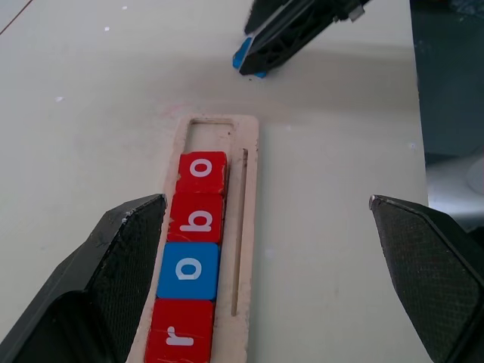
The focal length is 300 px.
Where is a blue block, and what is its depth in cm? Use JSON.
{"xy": [189, 274], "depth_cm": 16.2}
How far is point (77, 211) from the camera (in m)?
0.191
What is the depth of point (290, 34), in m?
0.215
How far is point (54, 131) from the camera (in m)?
0.222
